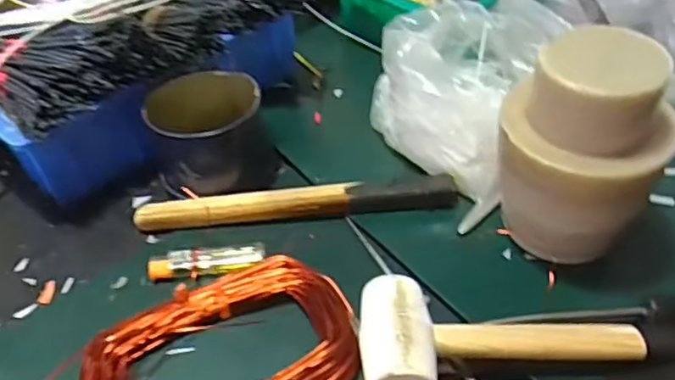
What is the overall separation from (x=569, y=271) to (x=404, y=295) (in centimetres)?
14.7

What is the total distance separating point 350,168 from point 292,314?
15.6 cm

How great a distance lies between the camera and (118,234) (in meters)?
0.51

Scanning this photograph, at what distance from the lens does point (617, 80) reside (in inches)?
14.59

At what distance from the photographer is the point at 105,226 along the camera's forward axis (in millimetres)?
522

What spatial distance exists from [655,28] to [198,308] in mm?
515

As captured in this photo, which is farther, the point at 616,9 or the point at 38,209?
the point at 616,9

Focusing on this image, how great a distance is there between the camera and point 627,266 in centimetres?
44.8

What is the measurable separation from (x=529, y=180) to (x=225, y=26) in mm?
268

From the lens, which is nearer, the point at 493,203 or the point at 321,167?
the point at 493,203

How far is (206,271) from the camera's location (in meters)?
0.47

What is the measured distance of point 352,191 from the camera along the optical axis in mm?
501

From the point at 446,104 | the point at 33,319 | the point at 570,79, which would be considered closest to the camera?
the point at 570,79

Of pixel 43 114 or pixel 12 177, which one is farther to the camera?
pixel 12 177

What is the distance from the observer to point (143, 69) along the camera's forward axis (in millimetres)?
495

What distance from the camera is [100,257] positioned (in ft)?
1.63

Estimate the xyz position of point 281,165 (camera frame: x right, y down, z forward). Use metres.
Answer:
(-0.051, -0.022, 0.556)

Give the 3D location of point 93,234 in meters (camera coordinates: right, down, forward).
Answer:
(-0.204, 0.037, 0.517)

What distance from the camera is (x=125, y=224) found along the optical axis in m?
0.52

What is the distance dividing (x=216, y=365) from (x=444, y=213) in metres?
0.21

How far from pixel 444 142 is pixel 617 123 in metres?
0.14

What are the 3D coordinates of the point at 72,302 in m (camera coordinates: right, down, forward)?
(-0.201, 0.085, 0.467)

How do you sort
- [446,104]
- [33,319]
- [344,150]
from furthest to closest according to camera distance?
1. [344,150]
2. [446,104]
3. [33,319]
